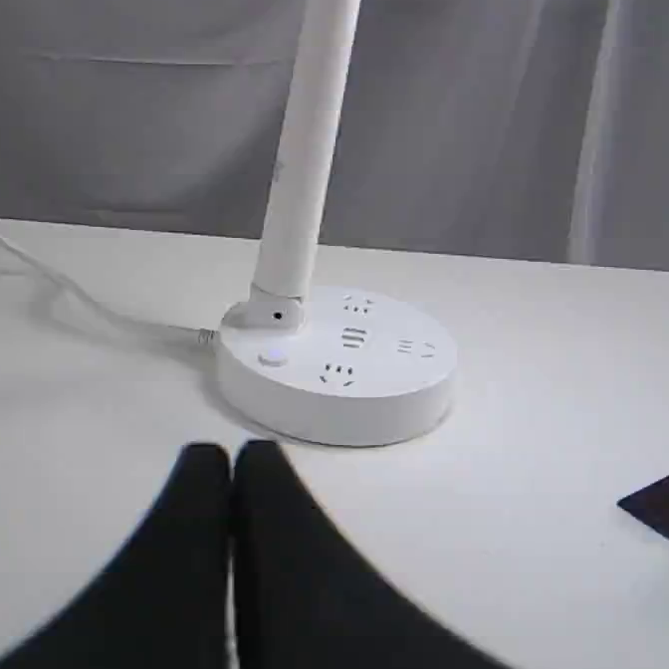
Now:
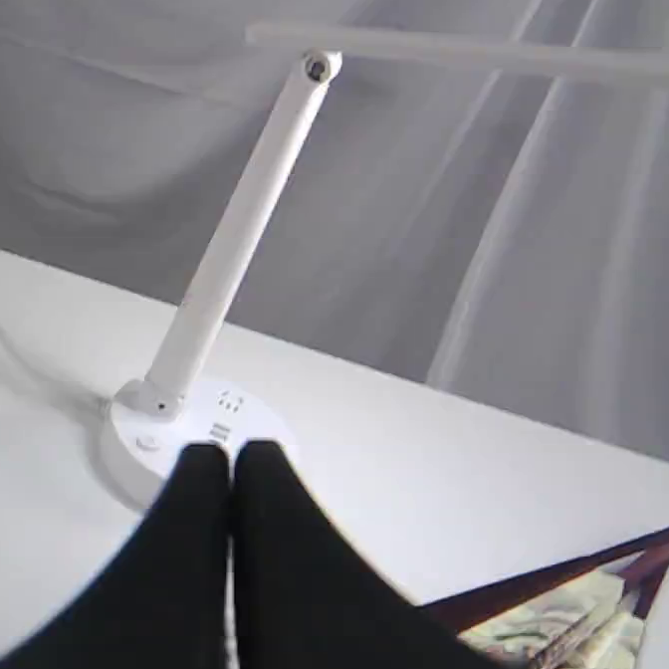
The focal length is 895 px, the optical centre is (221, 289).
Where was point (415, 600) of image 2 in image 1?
[650, 474]
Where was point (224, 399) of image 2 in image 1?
[349, 304]
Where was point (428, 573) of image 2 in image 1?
[654, 443]
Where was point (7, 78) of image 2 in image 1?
[44, 98]
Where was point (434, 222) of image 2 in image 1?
[525, 131]
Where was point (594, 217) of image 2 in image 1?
out of view
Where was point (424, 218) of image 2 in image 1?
[513, 130]
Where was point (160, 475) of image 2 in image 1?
[295, 386]
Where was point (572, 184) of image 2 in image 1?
out of view
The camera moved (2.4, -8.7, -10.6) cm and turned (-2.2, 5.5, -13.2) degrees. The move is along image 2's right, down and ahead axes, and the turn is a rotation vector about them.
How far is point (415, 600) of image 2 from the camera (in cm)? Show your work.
Match in image 1: (650, 474)
Lens distortion: small
Corrected for the turn = (650, 474) rotated by (2.2, -5.5, 13.2) degrees = (500, 511)
Shift in y = 511 - 600 = -89 px
Pixels from centre = 511 - 289 = 222 px
Depth = (focal length * move down - pixels from centre * move ahead) / shift = (895 * (-8.7) - 222 * (-10.6)) / (-89) = (-7786.5 - (-2353.2)) / (-89) = -5433.3 / (-89) = 61.0 cm
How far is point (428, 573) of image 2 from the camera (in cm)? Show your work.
Match in image 1: (654, 443)
Lens distortion: small
Corrected for the turn = (654, 443) rotated by (2.2, -5.5, 13.2) degrees = (510, 484)
Shift in y = 484 - 573 = -89 px
Pixels from centre = 484 - 289 = 195 px
Depth = (focal length * move down - pixels from centre * move ahead) / shift = (895 * (-8.7) - 195 * (-10.6)) / (-89) = (-7786.5 - (-2067)) / (-89) = -5719.5 / (-89) = 64.3 cm
